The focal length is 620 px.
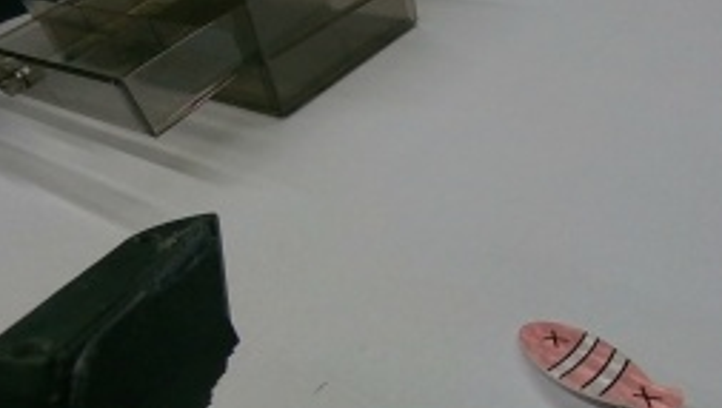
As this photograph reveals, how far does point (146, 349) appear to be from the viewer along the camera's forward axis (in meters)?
0.069

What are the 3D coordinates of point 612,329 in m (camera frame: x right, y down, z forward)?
(0.081, 0.041, 0.190)

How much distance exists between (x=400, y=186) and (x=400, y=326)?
8.1cm

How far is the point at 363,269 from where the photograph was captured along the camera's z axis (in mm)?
241

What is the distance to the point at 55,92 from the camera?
1.085ft

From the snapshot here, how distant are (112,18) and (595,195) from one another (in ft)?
1.028

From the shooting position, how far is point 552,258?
221 millimetres

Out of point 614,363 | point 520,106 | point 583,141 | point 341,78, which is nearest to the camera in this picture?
point 614,363

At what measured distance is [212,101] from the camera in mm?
388

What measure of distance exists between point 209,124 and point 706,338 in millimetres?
280

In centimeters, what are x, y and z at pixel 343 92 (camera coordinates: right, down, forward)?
(-0.8, -6.4, 36.1)

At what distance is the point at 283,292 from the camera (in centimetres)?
24.1

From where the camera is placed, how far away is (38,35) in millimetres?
455

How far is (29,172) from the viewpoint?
365 millimetres

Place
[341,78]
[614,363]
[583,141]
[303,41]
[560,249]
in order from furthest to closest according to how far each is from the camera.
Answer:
[341,78] > [303,41] > [583,141] > [560,249] > [614,363]

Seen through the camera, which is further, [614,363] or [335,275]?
[335,275]

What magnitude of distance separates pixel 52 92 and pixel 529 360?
272 millimetres

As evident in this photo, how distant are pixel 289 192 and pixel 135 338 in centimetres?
22.8

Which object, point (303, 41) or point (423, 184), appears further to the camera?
point (303, 41)

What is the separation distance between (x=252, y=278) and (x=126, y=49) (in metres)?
0.223

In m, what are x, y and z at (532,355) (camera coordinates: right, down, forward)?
(0.053, 0.047, 0.186)

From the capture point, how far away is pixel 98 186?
1.102ft

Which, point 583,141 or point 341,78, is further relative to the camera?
point 341,78
